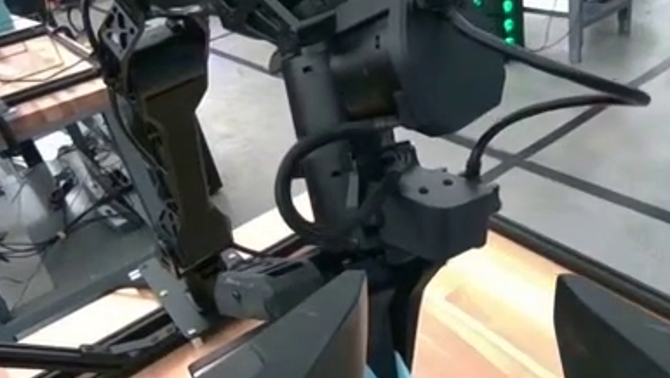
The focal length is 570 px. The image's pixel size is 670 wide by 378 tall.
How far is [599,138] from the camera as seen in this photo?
2.567 meters

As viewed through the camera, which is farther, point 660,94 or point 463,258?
point 660,94

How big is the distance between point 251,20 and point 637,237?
78.60 inches

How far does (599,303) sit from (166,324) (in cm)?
77.0

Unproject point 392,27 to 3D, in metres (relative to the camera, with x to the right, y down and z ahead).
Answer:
(0.026, -0.072, 0.253)

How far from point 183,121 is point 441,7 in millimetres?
382

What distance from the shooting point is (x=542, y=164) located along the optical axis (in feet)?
8.161

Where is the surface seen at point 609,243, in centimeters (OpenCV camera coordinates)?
(99.3, 19.5, 193.8)

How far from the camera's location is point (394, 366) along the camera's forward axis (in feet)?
1.131

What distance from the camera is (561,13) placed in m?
3.545

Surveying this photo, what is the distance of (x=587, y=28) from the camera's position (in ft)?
12.288

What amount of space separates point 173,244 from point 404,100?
1.674 feet

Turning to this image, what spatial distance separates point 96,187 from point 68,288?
0.793 m

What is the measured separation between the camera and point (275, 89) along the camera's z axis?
12.906ft

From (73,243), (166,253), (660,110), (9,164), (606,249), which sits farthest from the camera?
(9,164)

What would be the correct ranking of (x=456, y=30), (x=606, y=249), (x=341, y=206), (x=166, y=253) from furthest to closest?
(x=606, y=249) → (x=166, y=253) → (x=341, y=206) → (x=456, y=30)

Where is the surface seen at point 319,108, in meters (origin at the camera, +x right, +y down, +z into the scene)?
(-0.007, -0.043, 0.309)

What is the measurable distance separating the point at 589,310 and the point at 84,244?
2469 millimetres

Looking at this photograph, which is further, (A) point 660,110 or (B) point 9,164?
(B) point 9,164

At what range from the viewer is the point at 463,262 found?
0.773 metres

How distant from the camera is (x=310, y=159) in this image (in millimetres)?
325

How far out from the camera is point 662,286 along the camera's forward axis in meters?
1.702
